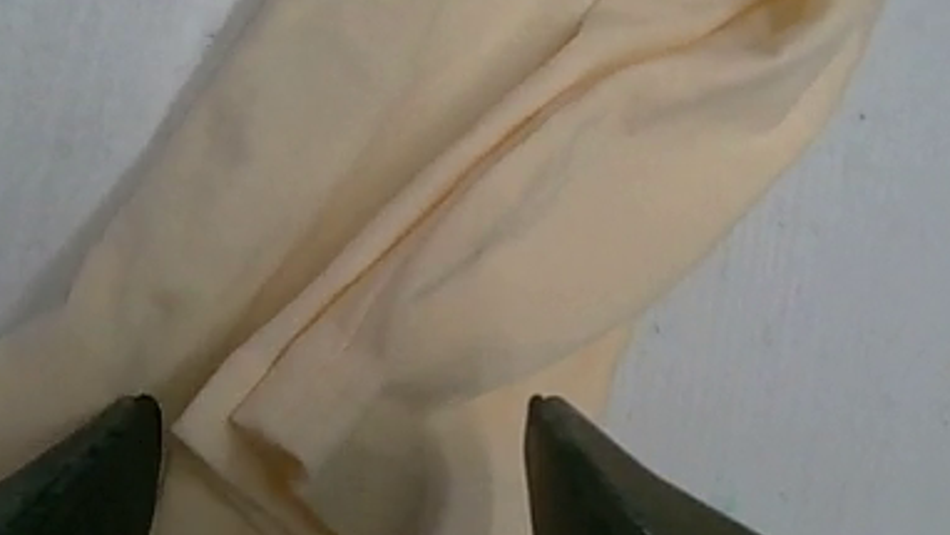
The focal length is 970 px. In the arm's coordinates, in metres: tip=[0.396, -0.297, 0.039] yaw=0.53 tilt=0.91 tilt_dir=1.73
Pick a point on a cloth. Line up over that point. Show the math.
Cloth: pixel (568, 13)
Where the gripper would land: (319, 401)
Offset right in the image ≈ 0.045 m
Offset up in the image ≈ 0.067 m
Image right, in the arm's axes = (cos(yaw), sin(yaw)) = (cos(0.53), sin(0.53)) = (0.863, 0.506)
Image up, in the arm's axes = (-sin(yaw), cos(yaw)) = (-0.506, 0.863)
Move = offset right × image right + offset up × image up = 0.045 × (0.863, 0.506) + 0.067 × (-0.506, 0.863) = (0.005, 0.081) m
New position = tip + move = (0.396, -0.297) + (0.005, 0.081) = (0.401, -0.216) m
Distance to move = √(0.005² + 0.081²) = 0.081 m
Lined up to begin with (within 0.02 m)? 0.081 ≥ 0.02, so no
